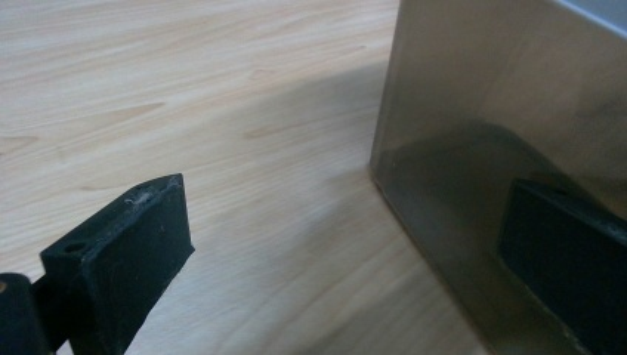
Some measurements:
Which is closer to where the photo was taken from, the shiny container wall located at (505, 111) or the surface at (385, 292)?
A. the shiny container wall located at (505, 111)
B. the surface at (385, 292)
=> A.
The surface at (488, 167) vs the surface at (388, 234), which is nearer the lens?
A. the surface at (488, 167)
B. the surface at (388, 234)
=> A.
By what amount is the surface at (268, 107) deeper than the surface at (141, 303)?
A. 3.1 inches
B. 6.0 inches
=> B.
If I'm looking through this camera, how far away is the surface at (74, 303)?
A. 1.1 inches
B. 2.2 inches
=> B.
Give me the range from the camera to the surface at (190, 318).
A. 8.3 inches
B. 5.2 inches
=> B.
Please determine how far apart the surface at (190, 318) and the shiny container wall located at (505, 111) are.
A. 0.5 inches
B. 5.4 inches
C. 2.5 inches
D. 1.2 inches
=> B.
